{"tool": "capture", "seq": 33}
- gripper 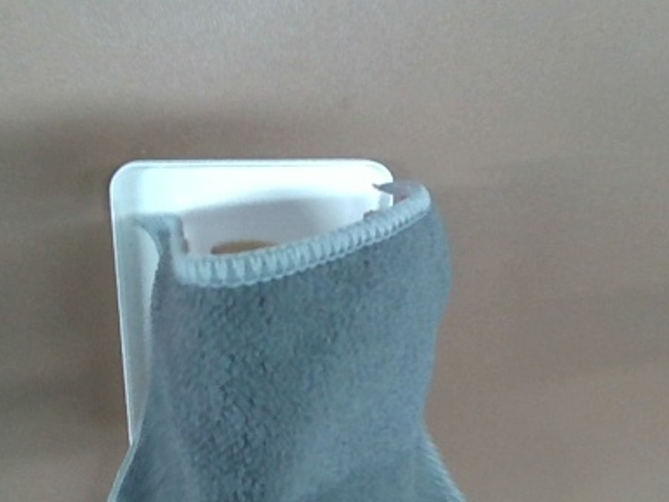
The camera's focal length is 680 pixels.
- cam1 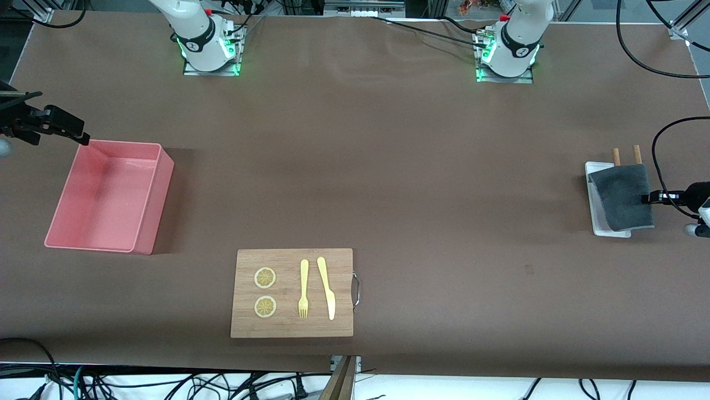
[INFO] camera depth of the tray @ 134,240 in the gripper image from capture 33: 24.2 cm
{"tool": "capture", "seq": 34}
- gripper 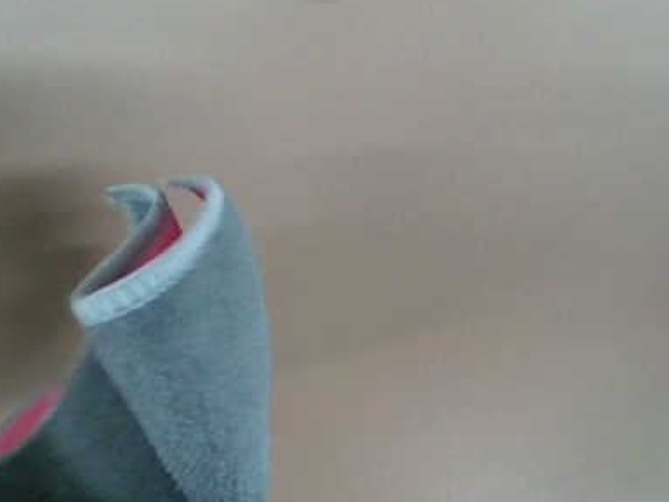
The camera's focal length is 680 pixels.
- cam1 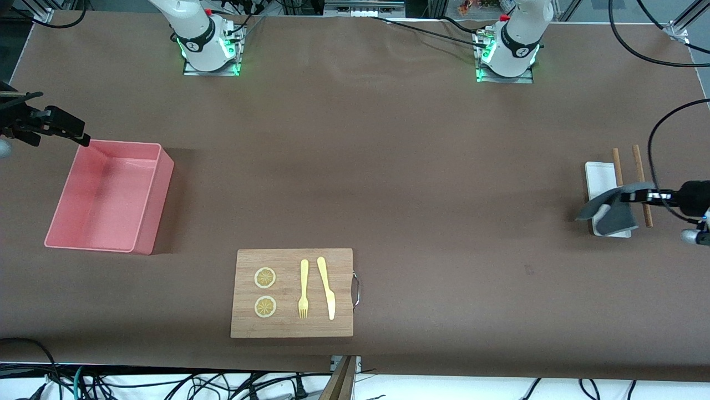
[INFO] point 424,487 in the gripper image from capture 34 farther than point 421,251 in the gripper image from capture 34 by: 7.8 cm
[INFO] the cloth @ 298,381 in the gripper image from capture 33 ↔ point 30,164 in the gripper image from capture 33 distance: 14.9 cm
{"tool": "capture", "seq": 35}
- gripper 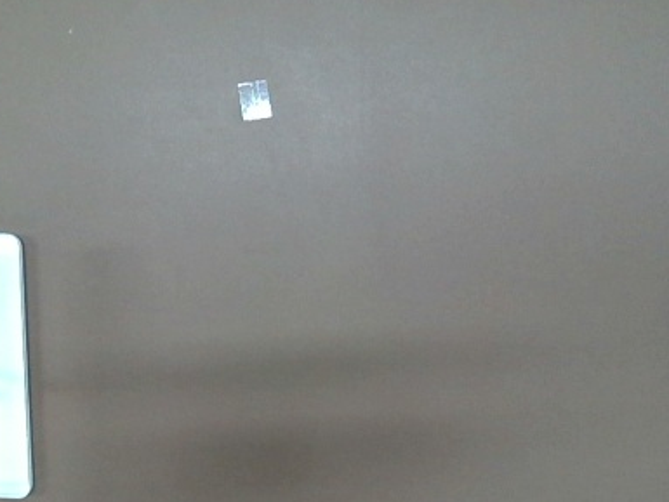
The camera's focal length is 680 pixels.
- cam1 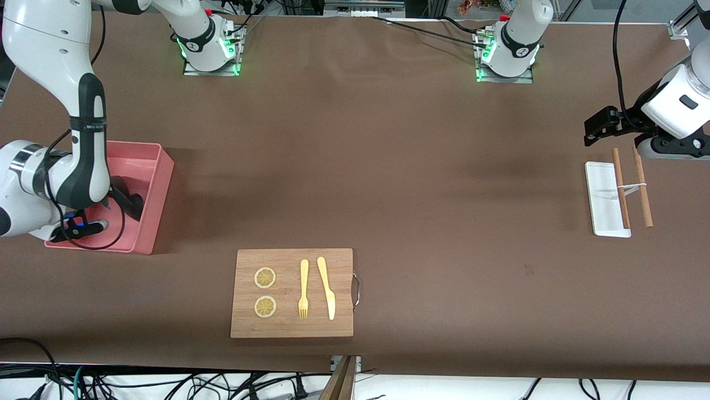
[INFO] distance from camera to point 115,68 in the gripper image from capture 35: 55.7 cm
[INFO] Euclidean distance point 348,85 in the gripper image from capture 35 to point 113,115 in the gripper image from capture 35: 19.5 cm
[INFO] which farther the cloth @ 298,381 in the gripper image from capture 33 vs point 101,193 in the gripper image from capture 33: point 101,193 in the gripper image from capture 33
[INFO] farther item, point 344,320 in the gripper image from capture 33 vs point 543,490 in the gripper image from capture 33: point 543,490 in the gripper image from capture 33
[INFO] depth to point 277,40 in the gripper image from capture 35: 56.3 cm
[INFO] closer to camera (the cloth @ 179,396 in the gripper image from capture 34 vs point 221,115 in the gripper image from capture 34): the cloth @ 179,396 in the gripper image from capture 34
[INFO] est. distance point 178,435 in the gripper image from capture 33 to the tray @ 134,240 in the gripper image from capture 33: 11.7 cm
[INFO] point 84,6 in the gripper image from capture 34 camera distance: 30.4 cm
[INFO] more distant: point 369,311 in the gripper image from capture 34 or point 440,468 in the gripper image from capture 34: point 440,468 in the gripper image from capture 34
